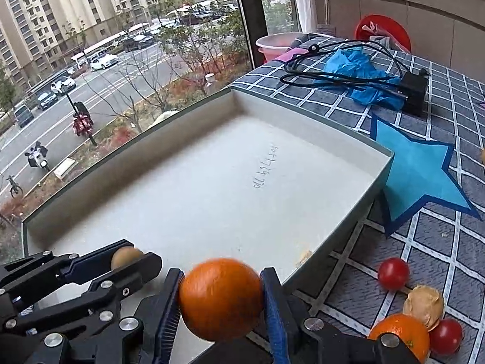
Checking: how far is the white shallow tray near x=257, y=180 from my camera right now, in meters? Its depth is about 0.222 m.
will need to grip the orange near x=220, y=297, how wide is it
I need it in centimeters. I'd put it at 3.4 cm.
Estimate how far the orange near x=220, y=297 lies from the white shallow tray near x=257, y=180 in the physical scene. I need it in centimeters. Roughly 14.3 cm.
